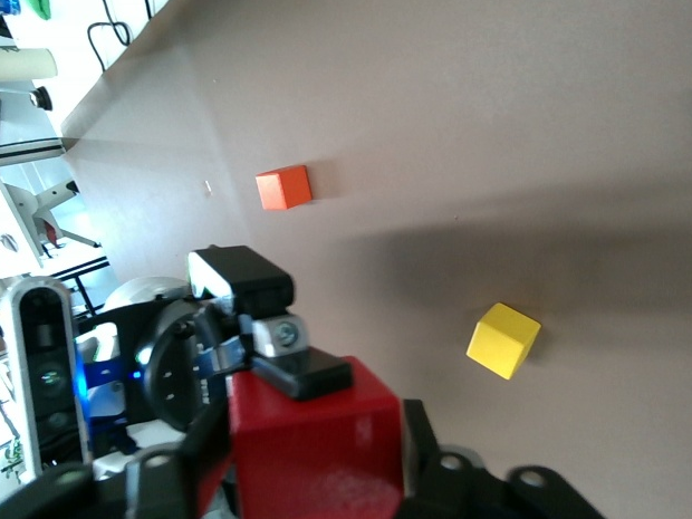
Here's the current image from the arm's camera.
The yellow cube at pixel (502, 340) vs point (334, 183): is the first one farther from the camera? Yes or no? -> no
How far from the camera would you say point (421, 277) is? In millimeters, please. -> 530 mm
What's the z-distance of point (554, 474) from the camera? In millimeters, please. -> 104 mm
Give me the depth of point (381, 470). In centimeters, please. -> 13.7 cm
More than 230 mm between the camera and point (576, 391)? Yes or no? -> yes
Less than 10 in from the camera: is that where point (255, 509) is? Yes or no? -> yes
